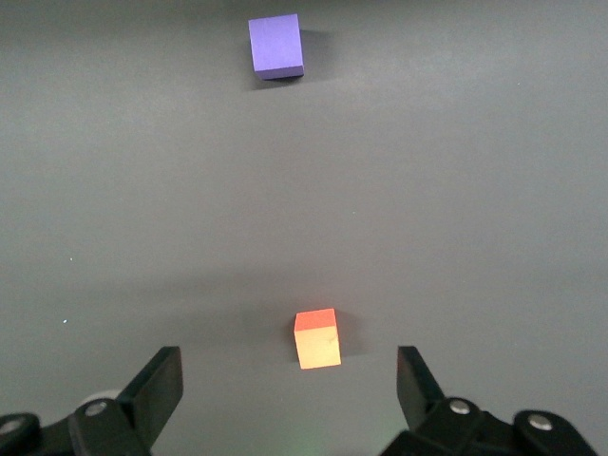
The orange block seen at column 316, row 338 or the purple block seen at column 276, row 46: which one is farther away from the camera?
Probably the orange block.

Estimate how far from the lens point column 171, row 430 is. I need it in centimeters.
About 65.1 centimeters.

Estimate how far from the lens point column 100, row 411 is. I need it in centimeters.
It's roughly 10.4 centimeters from the lens.

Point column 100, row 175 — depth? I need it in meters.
About 0.556 meters.

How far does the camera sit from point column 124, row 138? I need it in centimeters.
Somewhere near 54.2 centimeters.

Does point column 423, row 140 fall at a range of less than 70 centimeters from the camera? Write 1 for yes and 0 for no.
1

